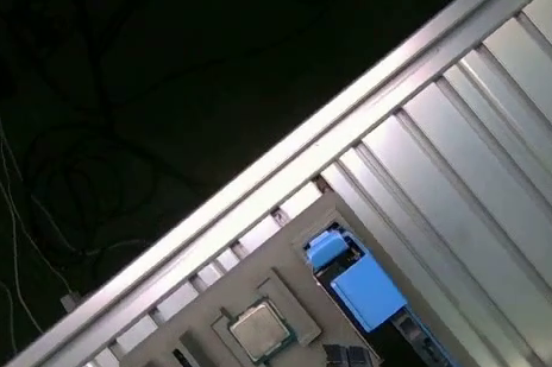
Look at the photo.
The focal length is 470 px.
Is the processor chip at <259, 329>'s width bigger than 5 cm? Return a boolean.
False
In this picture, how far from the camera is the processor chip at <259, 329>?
About 0.332 m.
